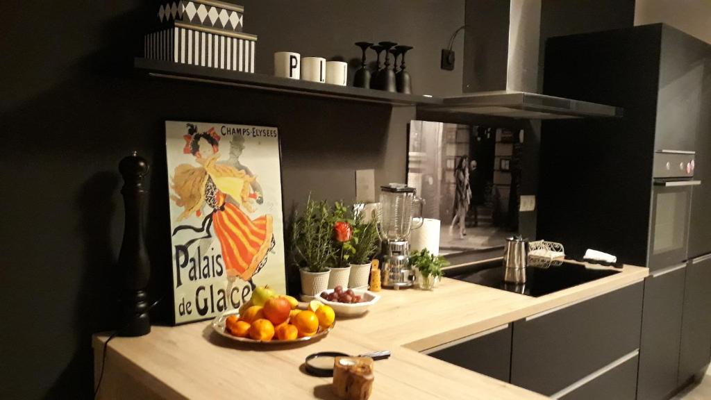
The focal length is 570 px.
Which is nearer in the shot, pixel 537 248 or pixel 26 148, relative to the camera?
pixel 26 148

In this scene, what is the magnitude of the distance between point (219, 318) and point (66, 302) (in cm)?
42

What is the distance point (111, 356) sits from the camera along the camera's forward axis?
154 cm

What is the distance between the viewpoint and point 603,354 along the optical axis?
2.58 metres

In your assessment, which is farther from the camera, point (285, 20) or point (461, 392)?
point (285, 20)

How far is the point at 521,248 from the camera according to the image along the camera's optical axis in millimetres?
2592

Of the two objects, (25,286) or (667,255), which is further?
(667,255)

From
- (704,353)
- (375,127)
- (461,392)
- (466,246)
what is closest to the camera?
(461,392)

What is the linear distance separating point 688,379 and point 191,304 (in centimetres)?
320

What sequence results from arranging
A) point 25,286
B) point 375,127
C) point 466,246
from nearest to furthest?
point 25,286 < point 375,127 < point 466,246

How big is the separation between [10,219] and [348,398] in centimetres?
100

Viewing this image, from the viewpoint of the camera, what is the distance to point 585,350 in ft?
7.99

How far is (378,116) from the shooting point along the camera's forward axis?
242 cm

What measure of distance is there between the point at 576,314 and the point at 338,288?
1089 mm

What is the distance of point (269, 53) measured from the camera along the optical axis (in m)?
2.01

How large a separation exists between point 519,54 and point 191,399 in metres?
2.05

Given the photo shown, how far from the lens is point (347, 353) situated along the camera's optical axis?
1530mm

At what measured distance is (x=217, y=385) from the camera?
4.27 ft

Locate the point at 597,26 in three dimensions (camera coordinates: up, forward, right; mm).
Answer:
(1106, 3652, 1545)

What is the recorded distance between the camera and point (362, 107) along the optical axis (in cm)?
235

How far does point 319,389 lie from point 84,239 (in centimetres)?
82

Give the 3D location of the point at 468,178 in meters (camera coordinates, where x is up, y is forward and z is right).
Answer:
(0.11, 2.83, 0.56)

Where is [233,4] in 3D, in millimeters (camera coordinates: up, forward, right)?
(597, 1746, -372)
